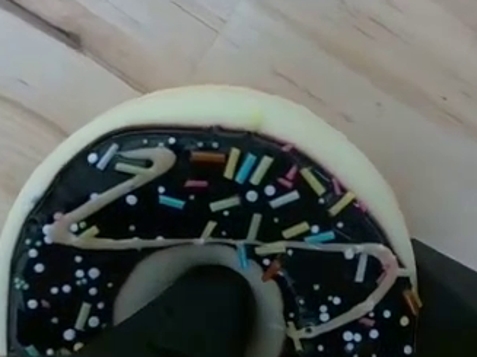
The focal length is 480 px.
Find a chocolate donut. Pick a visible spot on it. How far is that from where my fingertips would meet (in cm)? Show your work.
Where the fingertips would meet: pixel (324, 256), depth ≈ 10.9 cm
Chocolate donut: pixel (169, 187), depth ≈ 7.5 cm
Forward = object depth - fingertip depth = 7.5 - 10.9 = -3.4 cm
Right of the fingertips ≈ -2.8 cm
Down from the fingertips ≈ -1.7 cm
Distance = √(forward² + right² + down²) = √((-3.4)² + (-2.8)² + (-1.7)²) = 4.7 cm
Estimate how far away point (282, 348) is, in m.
0.08
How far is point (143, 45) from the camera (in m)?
0.10
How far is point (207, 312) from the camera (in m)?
0.07
